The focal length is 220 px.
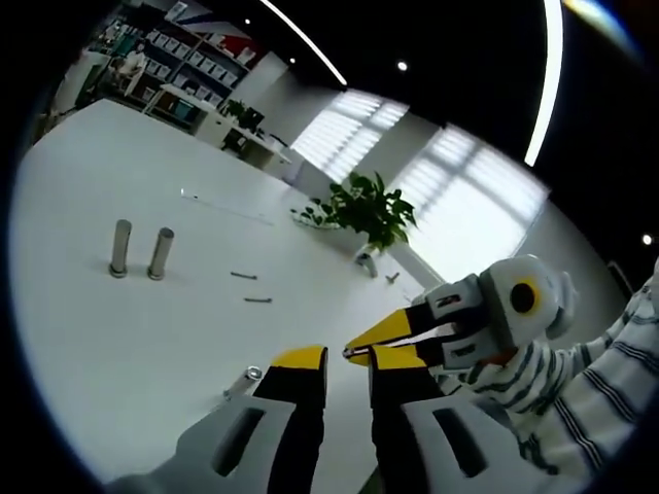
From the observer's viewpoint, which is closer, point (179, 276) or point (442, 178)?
point (179, 276)

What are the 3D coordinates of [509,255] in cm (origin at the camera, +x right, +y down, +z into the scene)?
(188.1, 3.8, 199.0)

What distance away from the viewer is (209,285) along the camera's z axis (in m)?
0.259

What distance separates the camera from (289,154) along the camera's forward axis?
12.799 feet

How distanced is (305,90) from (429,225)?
464.1 cm

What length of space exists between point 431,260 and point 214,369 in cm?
250.4

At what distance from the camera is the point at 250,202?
2.025ft

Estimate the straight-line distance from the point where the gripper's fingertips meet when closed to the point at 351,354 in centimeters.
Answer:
2.0

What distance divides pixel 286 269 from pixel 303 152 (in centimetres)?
389.7

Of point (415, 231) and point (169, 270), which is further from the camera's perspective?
point (415, 231)

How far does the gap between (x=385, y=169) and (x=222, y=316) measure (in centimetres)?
293.4

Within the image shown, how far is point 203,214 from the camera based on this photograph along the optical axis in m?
0.373

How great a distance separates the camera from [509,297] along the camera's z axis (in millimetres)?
131

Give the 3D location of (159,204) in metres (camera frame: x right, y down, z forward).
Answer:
(-0.331, -0.086, 0.278)

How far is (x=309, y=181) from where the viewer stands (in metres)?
1.459

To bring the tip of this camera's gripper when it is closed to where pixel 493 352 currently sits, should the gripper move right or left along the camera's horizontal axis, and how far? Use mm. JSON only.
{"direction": "right", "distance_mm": 122}

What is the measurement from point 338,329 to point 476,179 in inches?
107.19

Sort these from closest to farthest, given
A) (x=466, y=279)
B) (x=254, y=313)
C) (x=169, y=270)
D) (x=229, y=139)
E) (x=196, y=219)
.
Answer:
(x=466, y=279) < (x=169, y=270) < (x=254, y=313) < (x=196, y=219) < (x=229, y=139)

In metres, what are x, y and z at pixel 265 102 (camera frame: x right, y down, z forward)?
(-1.955, -3.688, 4.190)

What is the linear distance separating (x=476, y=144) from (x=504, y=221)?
1.136 metres

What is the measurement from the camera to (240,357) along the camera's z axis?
209 millimetres

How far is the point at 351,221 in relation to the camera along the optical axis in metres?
0.873

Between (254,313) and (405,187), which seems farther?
(405,187)

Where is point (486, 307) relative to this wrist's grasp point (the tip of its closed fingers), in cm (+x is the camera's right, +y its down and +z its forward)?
(12.0, -1.1, 4.2)

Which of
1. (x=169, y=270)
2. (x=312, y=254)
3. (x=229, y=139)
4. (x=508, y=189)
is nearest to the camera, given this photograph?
(x=169, y=270)

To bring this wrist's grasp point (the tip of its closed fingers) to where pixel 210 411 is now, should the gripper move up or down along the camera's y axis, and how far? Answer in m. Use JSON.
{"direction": "down", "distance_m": 0.085}

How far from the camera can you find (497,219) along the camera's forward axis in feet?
6.908
